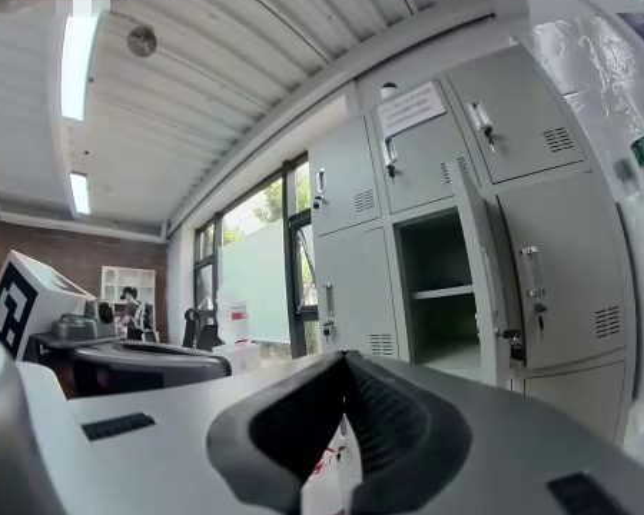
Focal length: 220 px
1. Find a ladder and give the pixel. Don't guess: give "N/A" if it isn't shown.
N/A
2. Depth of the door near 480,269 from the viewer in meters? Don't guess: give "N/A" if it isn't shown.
Maybe 0.26 m.
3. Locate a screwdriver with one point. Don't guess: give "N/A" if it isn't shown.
N/A
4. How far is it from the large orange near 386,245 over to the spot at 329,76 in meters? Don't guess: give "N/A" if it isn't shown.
N/A
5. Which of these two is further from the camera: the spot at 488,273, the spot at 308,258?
The spot at 308,258 sits farther back.
